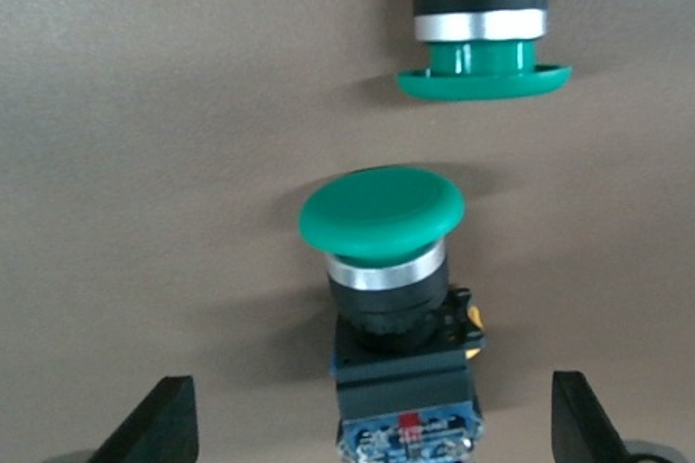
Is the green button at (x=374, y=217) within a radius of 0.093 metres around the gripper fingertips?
Yep
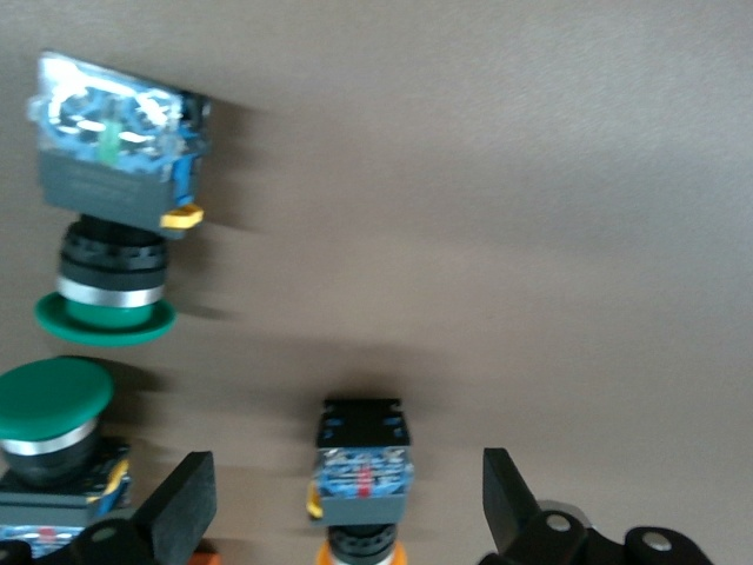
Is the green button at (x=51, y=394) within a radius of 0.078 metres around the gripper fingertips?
Nope
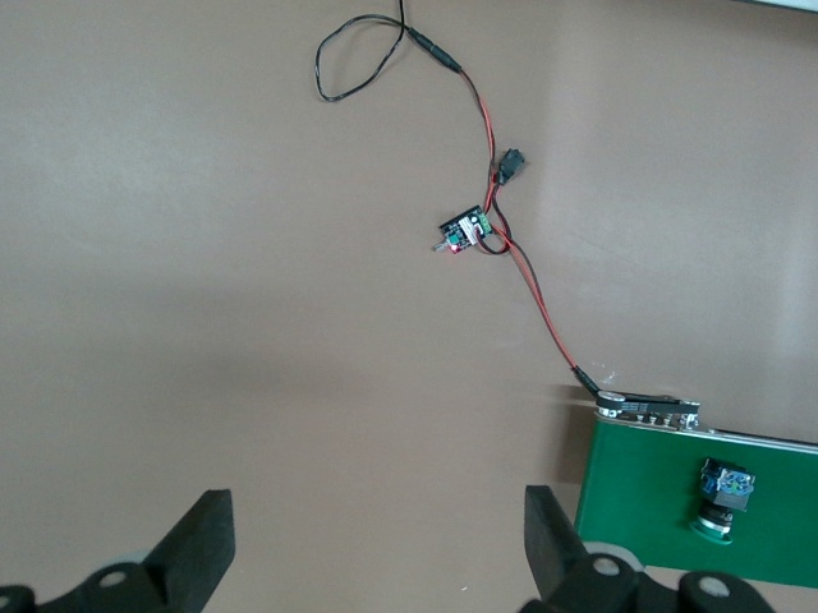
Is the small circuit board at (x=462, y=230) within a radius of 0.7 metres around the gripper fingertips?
Yep
